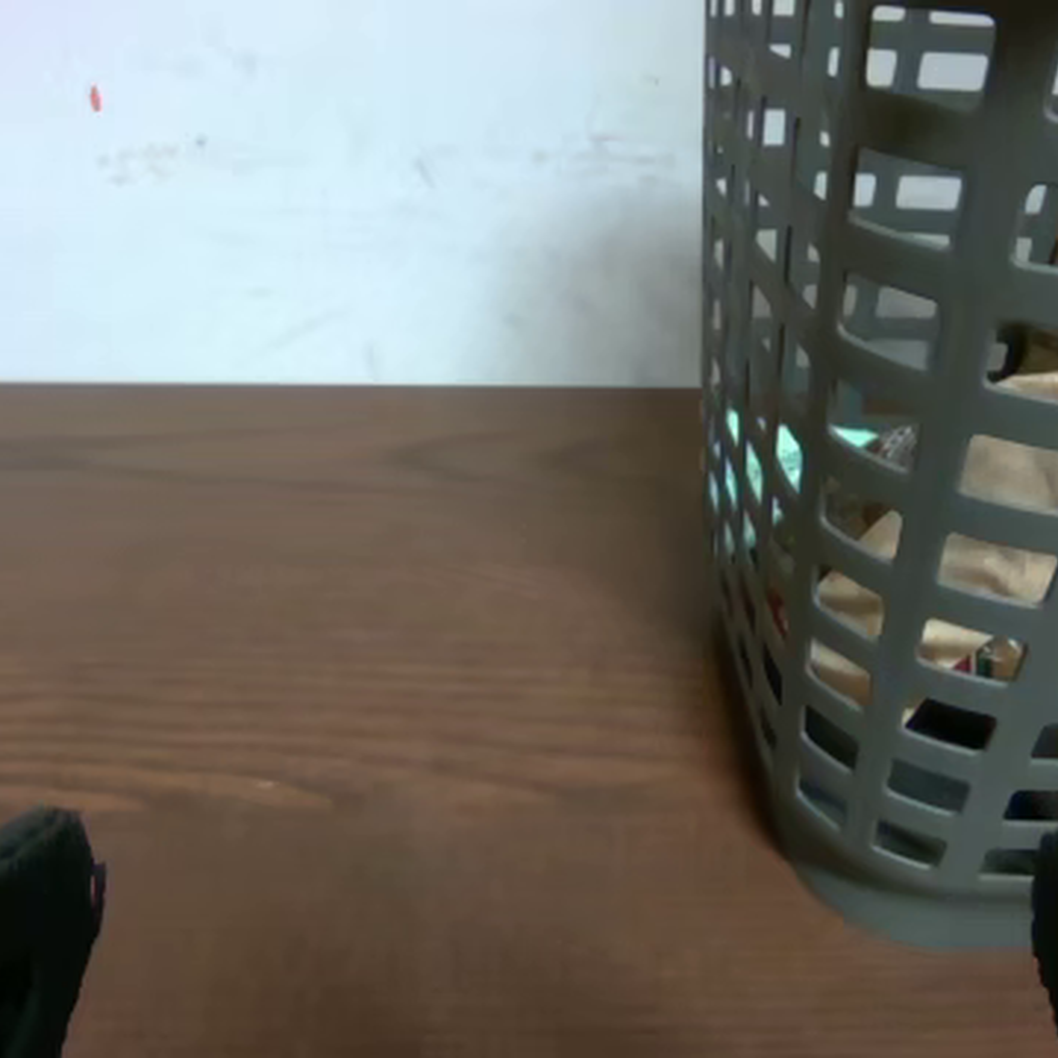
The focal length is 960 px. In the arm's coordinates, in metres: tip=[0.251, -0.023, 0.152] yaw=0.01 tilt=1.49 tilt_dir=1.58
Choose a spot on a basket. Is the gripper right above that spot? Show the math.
Basket: pixel (918, 127)
Spot straight below the gripper: below the picture
Gap right in the picture ≈ 0.057 m
Gap up in the picture ≈ 0.107 m
Picture right, in the arm's axes = (cos(yaw), sin(yaw)) = (cos(0.01), sin(0.01)) = (1.000, 0.010)
Picture up, in the arm's axes = (-sin(yaw), cos(yaw)) = (-0.010, 1.000)
Move = gap right * picture right + gap up * picture up = 0.057 * (1.000, 0.010) + 0.107 * (-0.010, 1.000) = (0.056, 0.108) m
New position = tip + move = (0.251, -0.023) + (0.056, 0.108) = (0.307, 0.085) m
Length of the move = sqrt(0.056^2 + 0.108^2) = 0.122 m
Lined up (within 0.02 m)? 0.122 >= 0.02, so no
